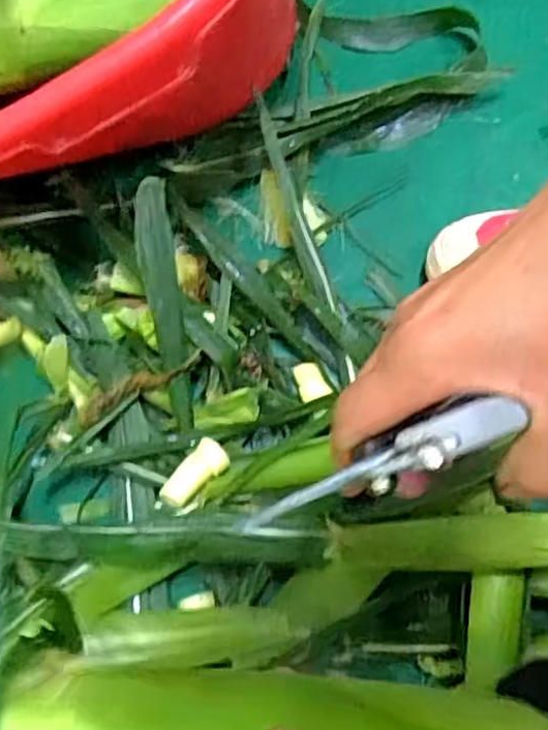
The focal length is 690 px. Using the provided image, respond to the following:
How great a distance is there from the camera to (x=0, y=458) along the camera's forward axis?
50.5 cm

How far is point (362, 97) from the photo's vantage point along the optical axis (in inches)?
22.22

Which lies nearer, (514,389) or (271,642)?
(514,389)

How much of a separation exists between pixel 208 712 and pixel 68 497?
0.290 meters

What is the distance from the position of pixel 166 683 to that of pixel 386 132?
47.0 centimetres

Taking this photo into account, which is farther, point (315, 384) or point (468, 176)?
point (468, 176)

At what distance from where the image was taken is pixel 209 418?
476mm

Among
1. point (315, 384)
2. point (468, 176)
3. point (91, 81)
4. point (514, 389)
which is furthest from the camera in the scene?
point (468, 176)

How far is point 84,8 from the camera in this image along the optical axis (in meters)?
0.402

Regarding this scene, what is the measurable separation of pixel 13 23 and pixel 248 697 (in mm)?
383

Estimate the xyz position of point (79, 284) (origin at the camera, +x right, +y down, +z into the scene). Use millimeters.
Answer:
(-154, -64, 535)

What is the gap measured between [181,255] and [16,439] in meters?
0.177

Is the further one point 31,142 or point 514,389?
point 31,142

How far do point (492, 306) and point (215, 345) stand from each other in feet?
0.931

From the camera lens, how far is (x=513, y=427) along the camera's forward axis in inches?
8.70

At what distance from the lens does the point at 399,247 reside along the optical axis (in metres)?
0.546

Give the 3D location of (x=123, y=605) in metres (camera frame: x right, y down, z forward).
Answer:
(-0.099, 0.157, 0.453)

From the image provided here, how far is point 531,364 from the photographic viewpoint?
0.213 meters

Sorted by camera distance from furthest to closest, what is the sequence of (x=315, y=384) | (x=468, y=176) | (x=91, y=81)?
1. (x=468, y=176)
2. (x=315, y=384)
3. (x=91, y=81)

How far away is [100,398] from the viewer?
49.1 centimetres

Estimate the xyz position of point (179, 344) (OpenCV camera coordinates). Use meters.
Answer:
(-0.067, -0.014, 0.478)

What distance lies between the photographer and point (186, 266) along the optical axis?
0.510 m

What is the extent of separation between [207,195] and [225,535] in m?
0.275
